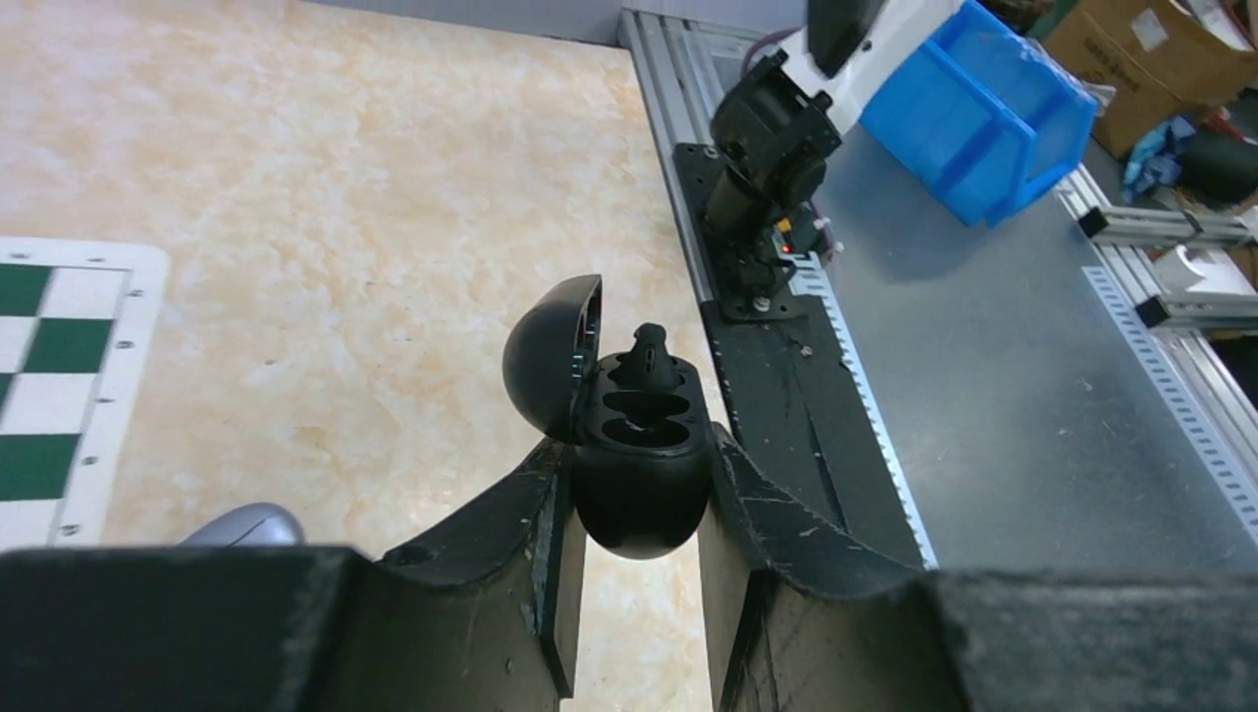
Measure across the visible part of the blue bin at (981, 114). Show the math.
True span: about 18.6 cm
Edges: (923, 182), (1044, 58)
Span in the image = sqrt((1044 - 923)^2 + (182 - 58)^2) = 173 px
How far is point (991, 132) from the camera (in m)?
0.604
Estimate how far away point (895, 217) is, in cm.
65.3
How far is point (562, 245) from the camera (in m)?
0.512
